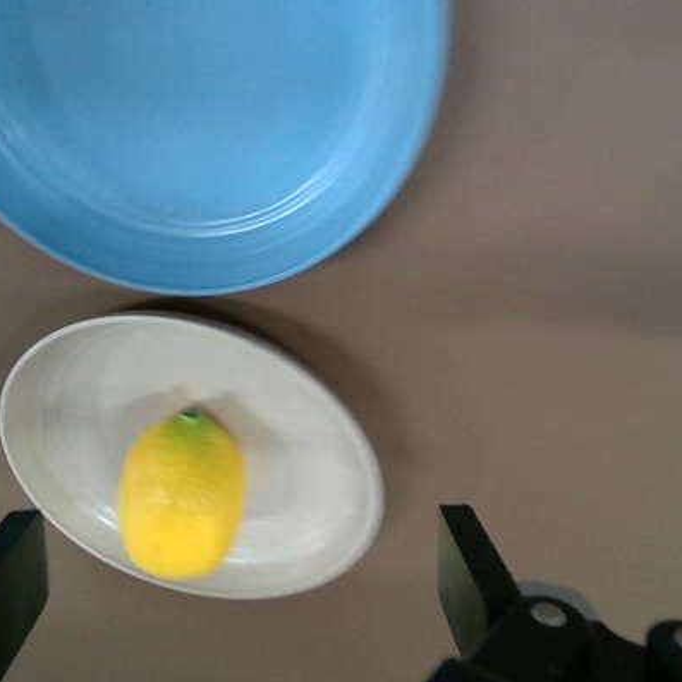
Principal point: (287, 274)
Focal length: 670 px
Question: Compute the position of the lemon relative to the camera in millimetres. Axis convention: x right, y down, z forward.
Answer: -48, 94, 301

